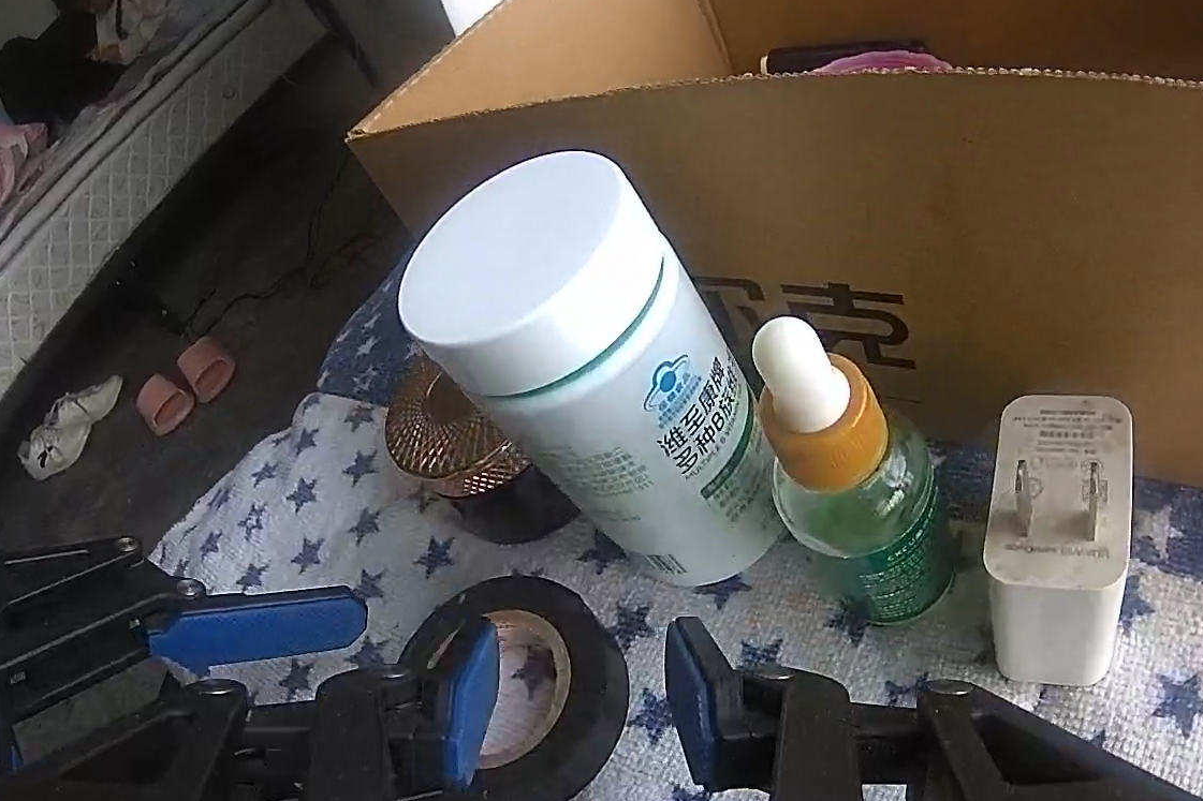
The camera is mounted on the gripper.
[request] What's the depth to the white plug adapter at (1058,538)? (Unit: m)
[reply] 0.119
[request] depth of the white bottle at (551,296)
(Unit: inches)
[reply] 5.1
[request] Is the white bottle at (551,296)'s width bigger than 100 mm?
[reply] no
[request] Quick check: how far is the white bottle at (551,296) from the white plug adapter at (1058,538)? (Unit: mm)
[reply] 96
